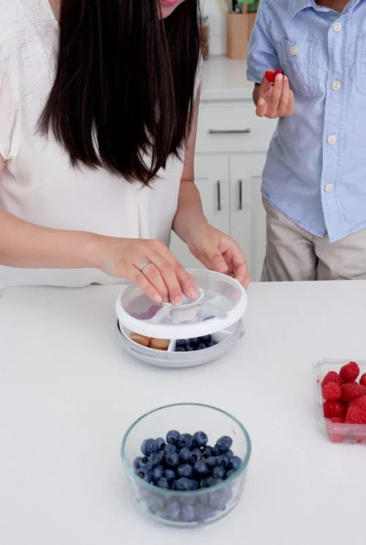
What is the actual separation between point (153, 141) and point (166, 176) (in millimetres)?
140

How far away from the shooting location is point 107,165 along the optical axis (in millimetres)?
1084

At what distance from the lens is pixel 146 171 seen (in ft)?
3.62

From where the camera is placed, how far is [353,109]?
124cm

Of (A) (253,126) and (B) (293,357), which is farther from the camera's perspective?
(A) (253,126)

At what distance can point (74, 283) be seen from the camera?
1166 mm

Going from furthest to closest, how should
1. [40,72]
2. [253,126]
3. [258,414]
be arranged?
[253,126] > [40,72] > [258,414]

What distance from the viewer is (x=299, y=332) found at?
916 mm

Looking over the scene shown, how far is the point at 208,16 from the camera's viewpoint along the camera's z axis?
2.46m

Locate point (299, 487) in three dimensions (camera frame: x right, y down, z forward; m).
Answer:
(0.12, 0.22, 0.64)

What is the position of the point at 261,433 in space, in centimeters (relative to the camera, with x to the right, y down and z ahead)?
(9, 19, 71)

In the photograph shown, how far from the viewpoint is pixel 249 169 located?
7.06ft

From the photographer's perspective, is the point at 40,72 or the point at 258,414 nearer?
the point at 258,414

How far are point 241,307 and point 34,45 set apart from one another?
54 cm

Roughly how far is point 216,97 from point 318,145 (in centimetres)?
81

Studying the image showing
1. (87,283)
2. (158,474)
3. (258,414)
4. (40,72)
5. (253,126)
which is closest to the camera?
(158,474)

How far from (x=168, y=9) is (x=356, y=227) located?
623mm

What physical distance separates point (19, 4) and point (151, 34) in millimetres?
225

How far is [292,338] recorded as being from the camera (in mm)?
903

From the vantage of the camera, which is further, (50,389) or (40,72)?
(40,72)

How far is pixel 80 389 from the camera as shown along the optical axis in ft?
2.64

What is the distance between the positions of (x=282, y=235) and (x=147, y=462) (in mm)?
869

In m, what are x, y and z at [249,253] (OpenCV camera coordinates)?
(0.25, -0.07, 2.32)
